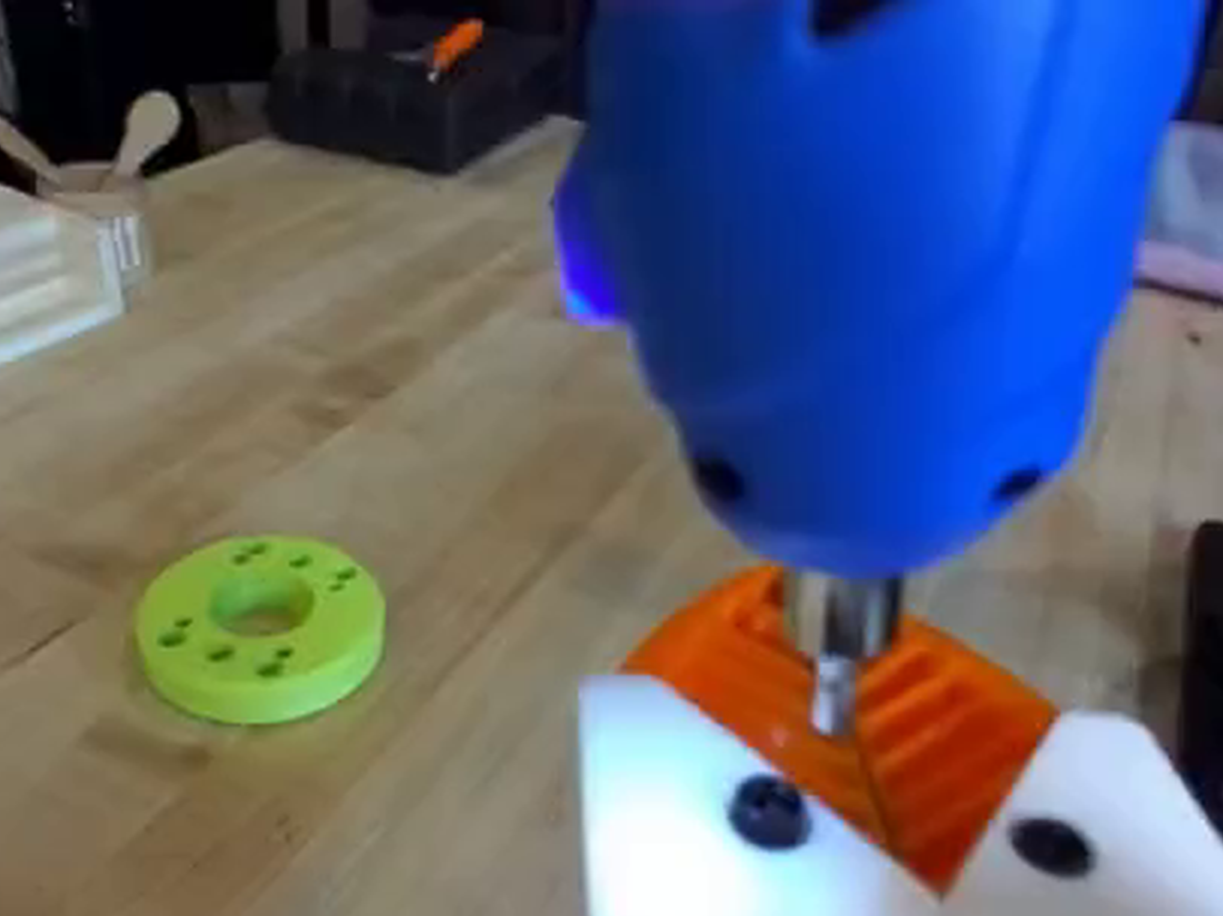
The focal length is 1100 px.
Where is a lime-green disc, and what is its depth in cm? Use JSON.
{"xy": [260, 616], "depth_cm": 42.5}
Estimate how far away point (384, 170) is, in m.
0.850
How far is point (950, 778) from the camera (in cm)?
13.2
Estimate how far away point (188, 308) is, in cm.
64.0
